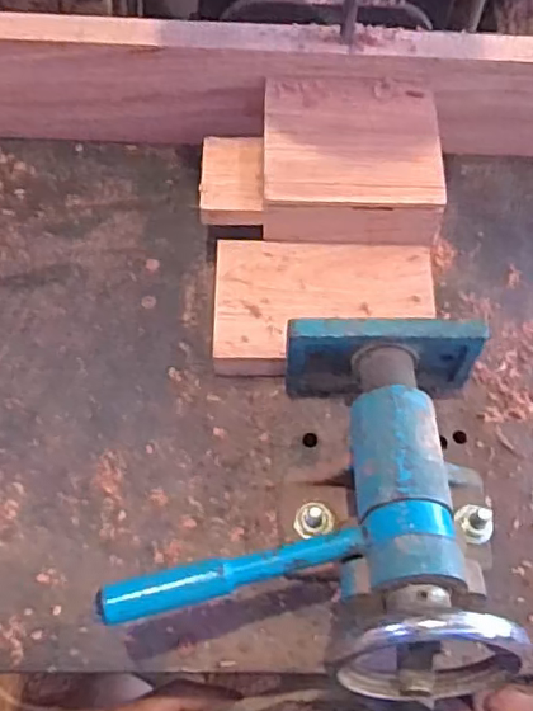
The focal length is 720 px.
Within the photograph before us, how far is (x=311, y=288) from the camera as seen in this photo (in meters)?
0.520

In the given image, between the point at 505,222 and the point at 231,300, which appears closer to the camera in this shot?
the point at 231,300

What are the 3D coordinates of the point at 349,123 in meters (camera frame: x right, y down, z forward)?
(0.061, -0.171, 0.522)

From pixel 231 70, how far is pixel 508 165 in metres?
0.249

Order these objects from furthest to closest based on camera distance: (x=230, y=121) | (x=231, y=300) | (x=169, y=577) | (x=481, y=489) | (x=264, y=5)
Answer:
(x=264, y=5)
(x=230, y=121)
(x=231, y=300)
(x=481, y=489)
(x=169, y=577)

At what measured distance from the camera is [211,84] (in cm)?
55.1

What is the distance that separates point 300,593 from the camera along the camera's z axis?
1.456 feet

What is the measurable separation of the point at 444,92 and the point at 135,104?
247 millimetres

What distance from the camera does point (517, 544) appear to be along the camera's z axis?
1.506ft

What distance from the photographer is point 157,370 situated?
1.708ft

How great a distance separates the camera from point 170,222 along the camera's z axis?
22.69 inches

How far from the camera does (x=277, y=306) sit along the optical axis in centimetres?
51.3

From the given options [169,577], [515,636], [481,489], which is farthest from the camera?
[481,489]

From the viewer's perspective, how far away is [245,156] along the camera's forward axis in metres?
0.524

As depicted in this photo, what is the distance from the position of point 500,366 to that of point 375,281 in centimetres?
11.1

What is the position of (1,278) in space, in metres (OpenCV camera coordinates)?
(-0.202, -0.059, 0.557)

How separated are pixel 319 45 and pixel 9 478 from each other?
37.6 cm

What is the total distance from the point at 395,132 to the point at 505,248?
0.133 meters

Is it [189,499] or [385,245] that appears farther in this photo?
[385,245]

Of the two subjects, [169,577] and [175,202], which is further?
[175,202]

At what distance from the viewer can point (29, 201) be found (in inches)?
23.18

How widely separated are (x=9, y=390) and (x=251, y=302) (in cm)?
18.1

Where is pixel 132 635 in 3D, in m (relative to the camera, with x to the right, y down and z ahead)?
(-0.082, 0.171, 0.445)
